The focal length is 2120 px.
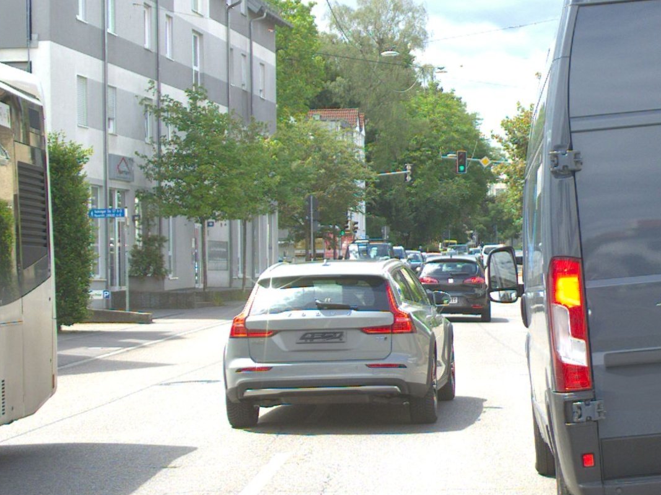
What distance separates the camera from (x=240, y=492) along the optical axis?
44.0 ft

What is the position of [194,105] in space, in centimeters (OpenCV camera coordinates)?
(-400, -416, 6297)

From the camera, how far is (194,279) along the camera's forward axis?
225 feet

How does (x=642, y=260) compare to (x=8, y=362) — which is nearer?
(x=642, y=260)

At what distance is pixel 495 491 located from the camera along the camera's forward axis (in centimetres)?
1336

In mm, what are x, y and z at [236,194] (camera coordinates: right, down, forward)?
(-2754, -1550, 62981)

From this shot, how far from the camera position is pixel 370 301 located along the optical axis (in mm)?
19635

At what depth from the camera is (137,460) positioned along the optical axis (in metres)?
16.0

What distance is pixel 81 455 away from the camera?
1659cm

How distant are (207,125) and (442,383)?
45727 millimetres

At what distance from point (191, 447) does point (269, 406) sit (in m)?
1.66

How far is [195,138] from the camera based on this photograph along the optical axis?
63.0 metres

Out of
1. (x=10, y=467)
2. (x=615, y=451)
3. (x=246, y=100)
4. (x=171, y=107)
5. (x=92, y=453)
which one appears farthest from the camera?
(x=246, y=100)

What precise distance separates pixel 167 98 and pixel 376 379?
48.7 meters

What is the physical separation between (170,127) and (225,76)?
8384 mm

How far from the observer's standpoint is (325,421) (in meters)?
19.4

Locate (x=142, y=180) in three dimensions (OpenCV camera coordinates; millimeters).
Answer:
(-5494, -1953, 62273)

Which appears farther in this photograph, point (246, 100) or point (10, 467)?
point (246, 100)

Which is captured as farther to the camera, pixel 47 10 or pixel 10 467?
pixel 47 10

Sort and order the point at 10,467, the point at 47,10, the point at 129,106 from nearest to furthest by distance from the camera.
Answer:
the point at 10,467
the point at 47,10
the point at 129,106

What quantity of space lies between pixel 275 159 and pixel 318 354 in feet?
151

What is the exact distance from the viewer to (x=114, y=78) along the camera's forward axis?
2349 inches

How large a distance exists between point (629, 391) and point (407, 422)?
32.3 feet
